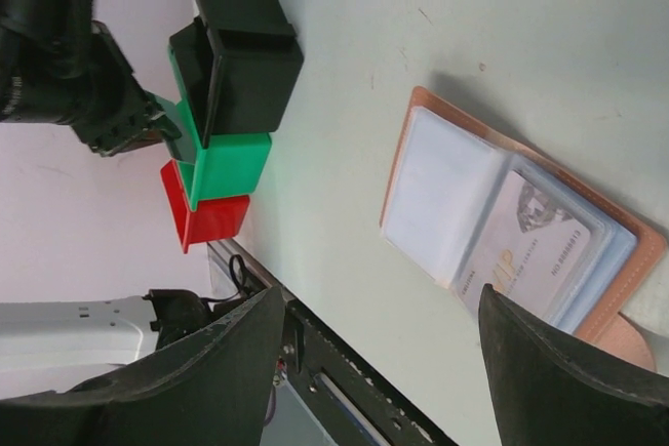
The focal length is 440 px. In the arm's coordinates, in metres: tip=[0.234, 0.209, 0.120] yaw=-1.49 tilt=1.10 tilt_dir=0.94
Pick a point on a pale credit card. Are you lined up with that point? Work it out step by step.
Pale credit card: pixel (533, 241)
Where the gripper would land if lowered vertically: (555, 251)
Gap right in the image ≈ -0.013 m
Gap up in the image ≈ 0.002 m
Image right, in the arm's axes = (cos(yaw), sin(yaw)) = (cos(-1.49), sin(-1.49)) = (0.081, -0.997)
Image up, in the arm's axes = (-sin(yaw), cos(yaw)) = (0.997, 0.081)
Move = gap right · image right + gap up · image up = -0.013 · (0.081, -0.997) + 0.002 · (0.997, 0.081) = (0.001, 0.013) m
New position = tip + move = (0.234, 0.209) + (0.001, 0.013) = (0.235, 0.222) m
Distance to move = √(0.001² + 0.013²) = 0.013 m
Lined up (within 0.02 m)? 0.013 < 0.02, so yes
